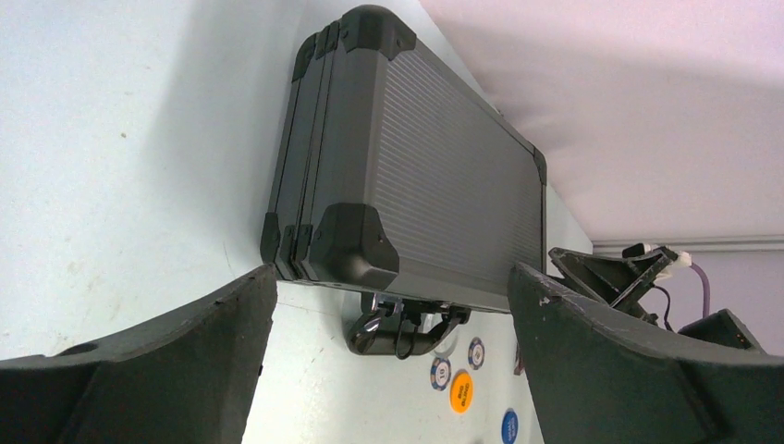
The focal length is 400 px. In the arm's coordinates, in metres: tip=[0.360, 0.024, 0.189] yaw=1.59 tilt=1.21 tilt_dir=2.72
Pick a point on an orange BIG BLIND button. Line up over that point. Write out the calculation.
Orange BIG BLIND button: at (461, 393)
Where the gripper would land: (194, 276)
Error right in the picture ~ 0.340 m
Error up in the picture ~ -0.150 m
Picture right, in the arm's axes = (cos(yaw), sin(yaw)) = (cos(1.59), sin(1.59)) = (-0.019, 1.000)
Picture up, in the arm's axes = (-sin(yaw), cos(yaw)) = (-1.000, -0.019)
Move = error right * picture right + error up * picture up = 0.340 * (-0.019, 1.000) + (-0.150) * (-1.000, -0.019) = (0.144, 0.343) m
Target = tip + move = (0.360, 0.024) + (0.144, 0.343) = (0.504, 0.367) m
Distance to move = sqrt(0.144**2 + 0.343**2) = 0.372 m
Lined up before moving (within 0.02 m)? 0.372 >= 0.02, so no
